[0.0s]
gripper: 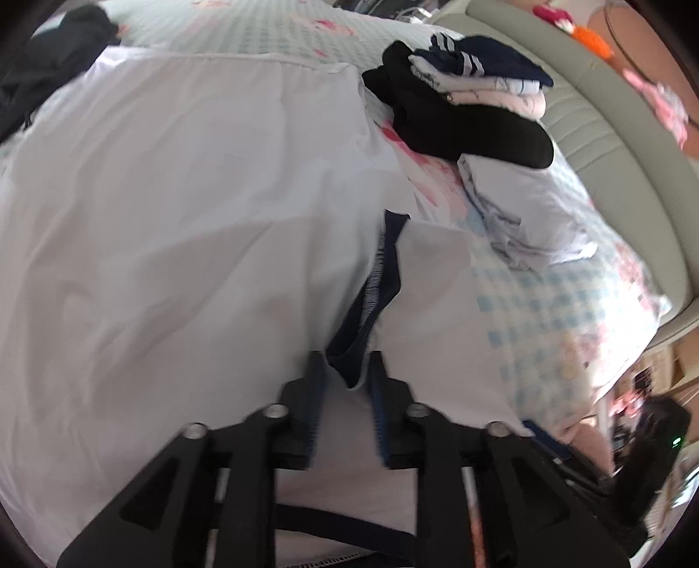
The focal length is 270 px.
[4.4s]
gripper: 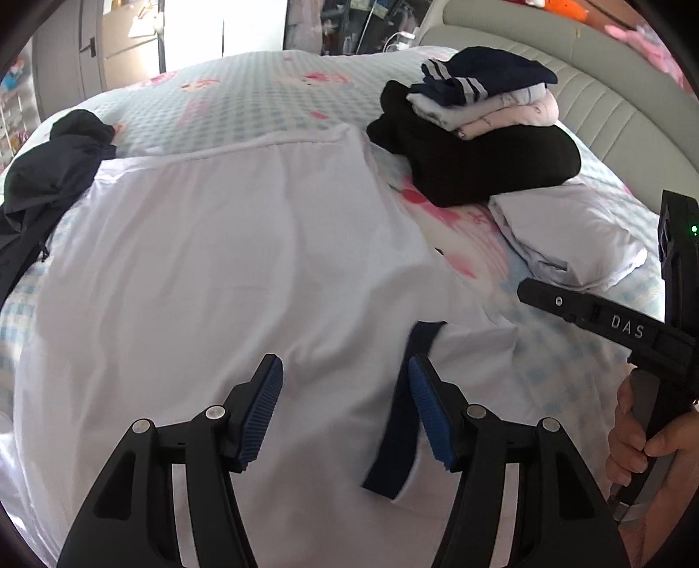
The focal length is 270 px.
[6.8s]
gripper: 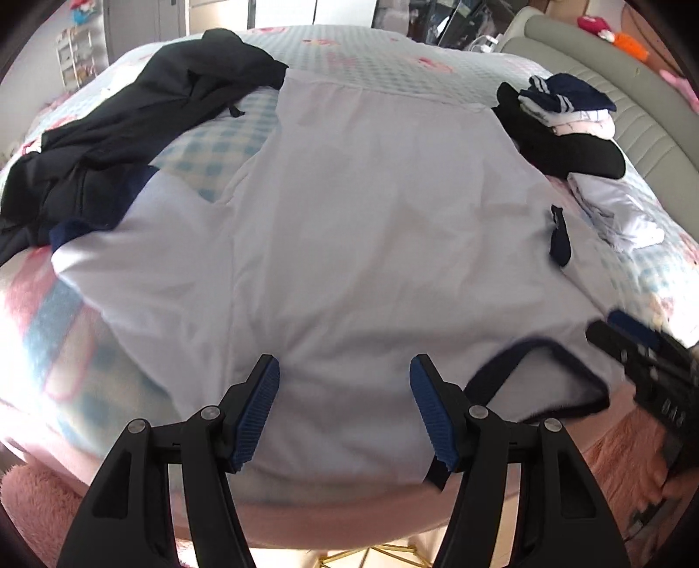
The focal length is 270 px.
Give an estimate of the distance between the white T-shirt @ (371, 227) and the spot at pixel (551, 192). 25.3 cm
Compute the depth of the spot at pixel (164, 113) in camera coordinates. 21.5 cm
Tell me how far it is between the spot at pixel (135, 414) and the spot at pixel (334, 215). 16.0 cm
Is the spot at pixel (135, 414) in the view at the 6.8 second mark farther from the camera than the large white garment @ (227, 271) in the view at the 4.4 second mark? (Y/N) N
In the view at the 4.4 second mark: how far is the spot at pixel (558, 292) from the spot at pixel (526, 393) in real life 6.8 cm
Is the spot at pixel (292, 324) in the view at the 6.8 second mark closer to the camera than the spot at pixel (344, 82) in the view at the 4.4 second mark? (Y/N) Y
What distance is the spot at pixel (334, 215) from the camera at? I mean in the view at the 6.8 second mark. 16.3 cm
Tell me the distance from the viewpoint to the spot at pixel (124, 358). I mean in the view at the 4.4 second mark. 12.2 cm
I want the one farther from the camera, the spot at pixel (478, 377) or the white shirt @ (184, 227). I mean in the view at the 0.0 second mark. The spot at pixel (478, 377)
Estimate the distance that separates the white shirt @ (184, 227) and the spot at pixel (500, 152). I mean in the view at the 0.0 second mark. 37.1 cm
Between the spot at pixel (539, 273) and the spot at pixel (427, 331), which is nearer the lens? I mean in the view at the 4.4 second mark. The spot at pixel (427, 331)
